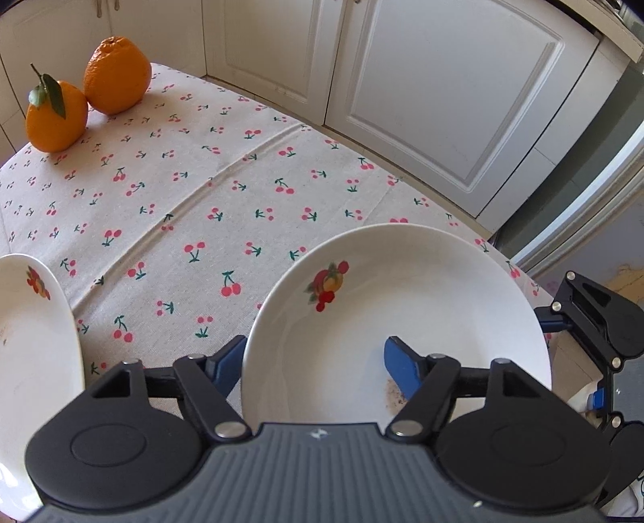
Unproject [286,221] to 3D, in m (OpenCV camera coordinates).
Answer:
(-0.022, -0.034, 0.205)

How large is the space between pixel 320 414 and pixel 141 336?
11.4 centimetres

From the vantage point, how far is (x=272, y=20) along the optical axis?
685mm

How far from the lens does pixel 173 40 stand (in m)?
0.78

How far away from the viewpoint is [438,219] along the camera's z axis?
0.22m

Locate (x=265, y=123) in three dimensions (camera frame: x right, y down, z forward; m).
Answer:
(-0.050, -0.139, 0.256)

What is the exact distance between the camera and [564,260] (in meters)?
0.45

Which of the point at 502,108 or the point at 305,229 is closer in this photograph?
the point at 305,229

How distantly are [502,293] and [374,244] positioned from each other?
0.09 m

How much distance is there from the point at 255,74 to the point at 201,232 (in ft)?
3.32

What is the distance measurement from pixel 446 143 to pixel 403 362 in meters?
0.78

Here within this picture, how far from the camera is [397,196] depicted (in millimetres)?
229

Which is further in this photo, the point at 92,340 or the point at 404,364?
the point at 92,340

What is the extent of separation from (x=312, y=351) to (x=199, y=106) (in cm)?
27.0

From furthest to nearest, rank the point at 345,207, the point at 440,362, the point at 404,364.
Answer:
the point at 345,207 > the point at 404,364 > the point at 440,362

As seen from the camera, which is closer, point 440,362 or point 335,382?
point 440,362

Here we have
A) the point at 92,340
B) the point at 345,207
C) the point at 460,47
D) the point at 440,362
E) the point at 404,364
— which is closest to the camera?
the point at 440,362

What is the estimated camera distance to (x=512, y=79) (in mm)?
463

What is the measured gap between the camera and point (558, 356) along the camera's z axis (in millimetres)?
178

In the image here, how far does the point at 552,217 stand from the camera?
0.61 meters

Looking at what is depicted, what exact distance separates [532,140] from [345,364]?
0.73 m

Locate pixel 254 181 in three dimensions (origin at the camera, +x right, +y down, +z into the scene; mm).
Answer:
(-49, -68, 218)

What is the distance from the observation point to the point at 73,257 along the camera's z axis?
168mm
